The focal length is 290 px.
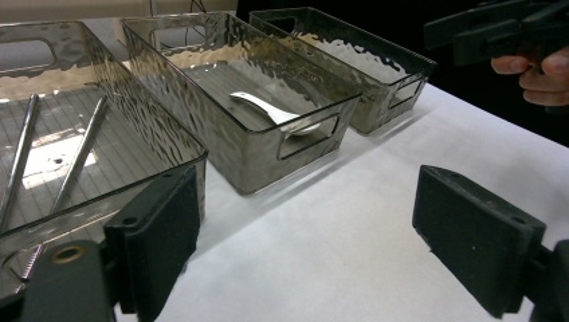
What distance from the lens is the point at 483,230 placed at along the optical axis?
0.068 metres

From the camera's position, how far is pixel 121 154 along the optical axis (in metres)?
0.283

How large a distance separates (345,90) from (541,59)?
0.544 ft

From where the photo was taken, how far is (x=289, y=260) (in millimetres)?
235

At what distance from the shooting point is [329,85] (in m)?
0.340

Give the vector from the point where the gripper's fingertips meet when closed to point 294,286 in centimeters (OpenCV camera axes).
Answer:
(-0.2, 8.7, 10.6)

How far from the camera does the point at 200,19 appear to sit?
0.414m

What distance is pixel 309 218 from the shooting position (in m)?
0.271

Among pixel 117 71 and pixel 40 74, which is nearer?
pixel 117 71

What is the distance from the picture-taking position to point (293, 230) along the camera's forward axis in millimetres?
257

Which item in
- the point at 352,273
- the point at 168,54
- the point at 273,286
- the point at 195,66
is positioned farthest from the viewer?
the point at 195,66

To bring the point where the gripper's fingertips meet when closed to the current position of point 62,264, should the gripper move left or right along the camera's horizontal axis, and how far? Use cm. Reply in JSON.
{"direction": "left", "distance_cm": 5.4}

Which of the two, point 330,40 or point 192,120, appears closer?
point 192,120

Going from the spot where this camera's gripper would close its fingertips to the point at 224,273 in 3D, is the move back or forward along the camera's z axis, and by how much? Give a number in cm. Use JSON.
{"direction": "forward", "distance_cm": 10.4}

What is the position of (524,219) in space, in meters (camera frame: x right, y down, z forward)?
(0.053, 0.013, 0.063)

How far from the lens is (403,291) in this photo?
0.232 meters

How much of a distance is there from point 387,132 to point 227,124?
251 millimetres

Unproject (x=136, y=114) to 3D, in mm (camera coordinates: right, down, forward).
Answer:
(-148, -47, 290)

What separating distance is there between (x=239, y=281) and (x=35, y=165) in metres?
0.209

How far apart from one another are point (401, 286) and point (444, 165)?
200 mm

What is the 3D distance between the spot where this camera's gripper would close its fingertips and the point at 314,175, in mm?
204

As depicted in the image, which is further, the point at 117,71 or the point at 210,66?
the point at 210,66

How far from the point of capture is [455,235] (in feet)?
0.252

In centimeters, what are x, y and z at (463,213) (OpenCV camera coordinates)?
(4.6, 1.3, 7.4)

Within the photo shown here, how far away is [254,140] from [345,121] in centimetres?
13.0

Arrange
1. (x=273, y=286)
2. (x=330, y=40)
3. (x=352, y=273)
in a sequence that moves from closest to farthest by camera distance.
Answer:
(x=273, y=286)
(x=352, y=273)
(x=330, y=40)

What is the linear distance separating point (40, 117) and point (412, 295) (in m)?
0.396
